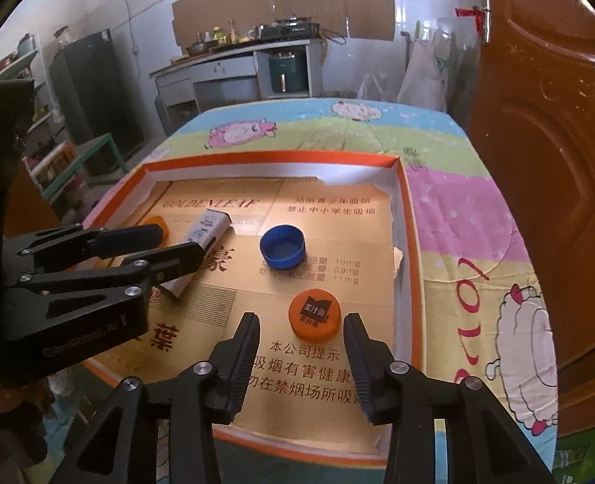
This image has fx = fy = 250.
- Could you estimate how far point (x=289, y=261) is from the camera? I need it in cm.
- About 16.1 centimeters.
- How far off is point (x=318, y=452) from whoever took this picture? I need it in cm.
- Approximately 9.3 centimeters.
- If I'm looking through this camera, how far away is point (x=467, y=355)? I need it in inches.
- Looks like 4.7 inches.
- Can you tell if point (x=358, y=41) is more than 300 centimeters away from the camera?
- No.
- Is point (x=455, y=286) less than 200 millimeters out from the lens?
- Yes.
